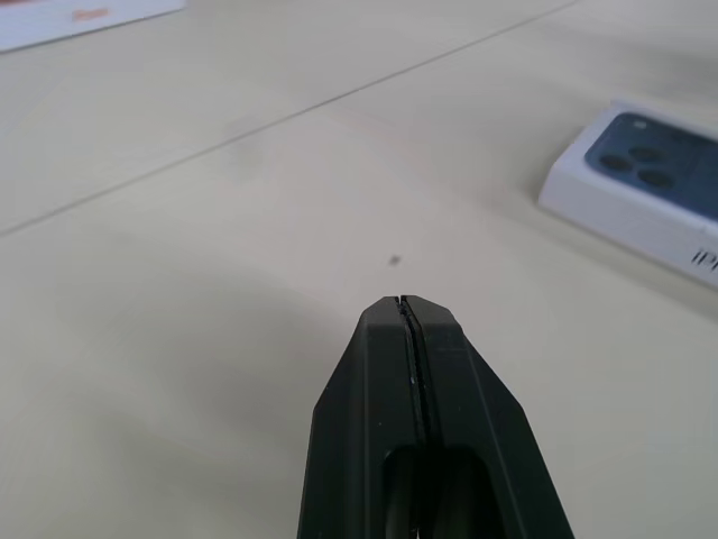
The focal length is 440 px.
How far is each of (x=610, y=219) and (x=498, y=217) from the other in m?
0.054

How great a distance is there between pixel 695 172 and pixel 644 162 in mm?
23

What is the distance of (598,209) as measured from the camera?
21.9 centimetres

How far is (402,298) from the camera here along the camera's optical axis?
9.0 centimetres

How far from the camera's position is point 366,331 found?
0.075 meters

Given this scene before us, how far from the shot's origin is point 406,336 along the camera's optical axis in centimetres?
7.4

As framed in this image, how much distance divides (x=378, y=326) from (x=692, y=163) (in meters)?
0.232

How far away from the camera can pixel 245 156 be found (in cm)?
26.4

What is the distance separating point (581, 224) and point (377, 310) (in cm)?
18.7

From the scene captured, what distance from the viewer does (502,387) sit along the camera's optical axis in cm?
6.7

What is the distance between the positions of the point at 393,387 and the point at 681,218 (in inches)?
7.79

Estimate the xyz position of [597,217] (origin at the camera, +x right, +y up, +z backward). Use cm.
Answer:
(12.0, 2.7, -22.2)

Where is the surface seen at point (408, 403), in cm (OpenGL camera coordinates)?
(0.7, -1.9, -6.2)

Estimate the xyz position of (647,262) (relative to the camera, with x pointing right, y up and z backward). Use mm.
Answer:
(143, 5, -217)

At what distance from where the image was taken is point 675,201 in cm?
20.2

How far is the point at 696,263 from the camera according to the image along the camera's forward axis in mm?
203

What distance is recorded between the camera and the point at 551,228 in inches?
9.13
